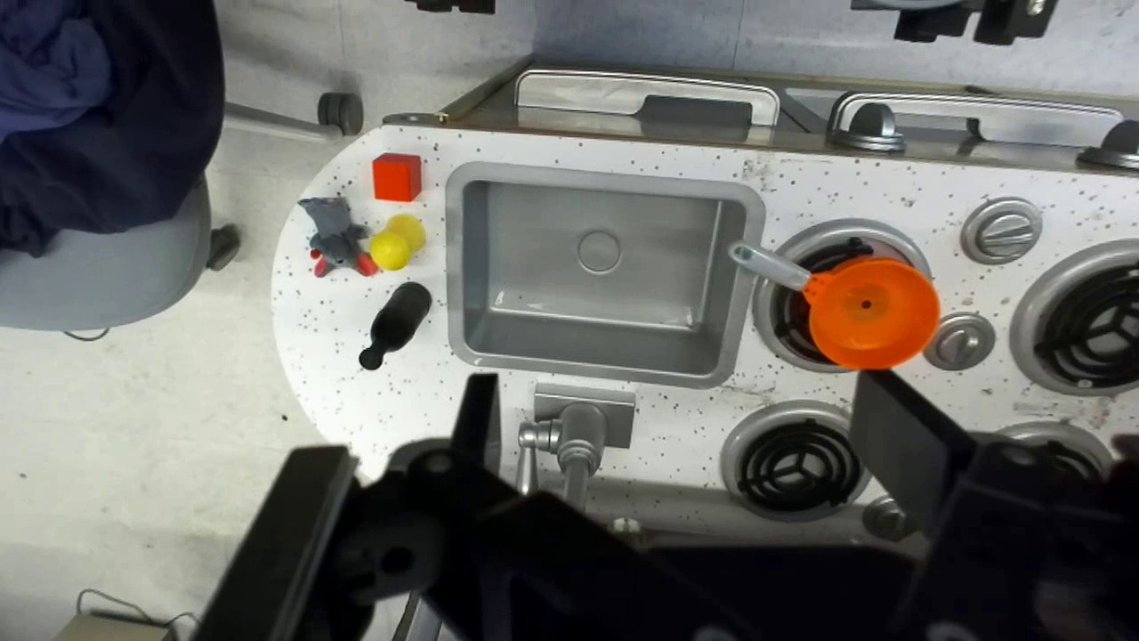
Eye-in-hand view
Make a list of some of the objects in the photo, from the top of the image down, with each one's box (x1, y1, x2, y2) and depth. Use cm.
- dark blue cloth: [0, 0, 112, 141]; 54.2 cm
- dark blue cloth: [0, 0, 224, 259]; 56.8 cm
- gray chair: [0, 93, 363, 332]; 70.1 cm
- gray stove knob: [828, 102, 905, 151]; 50.4 cm
- red cube: [372, 153, 422, 202]; 49.1 cm
- gray sink: [446, 163, 764, 387]; 61.1 cm
- gray plush toy: [298, 197, 378, 277]; 51.7 cm
- gray stove knob: [961, 198, 1043, 264]; 48.1 cm
- yellow toy cup: [369, 214, 425, 271]; 51.3 cm
- black coil stove burner: [771, 237, 874, 364]; 51.9 cm
- black coil stove burner: [1035, 266, 1139, 388]; 50.2 cm
- black bottle: [359, 282, 432, 370]; 50.5 cm
- gray stove knob: [924, 312, 996, 370]; 52.0 cm
- silver faucet: [516, 402, 608, 511]; 54.1 cm
- black coil stove burner: [739, 419, 862, 513]; 59.0 cm

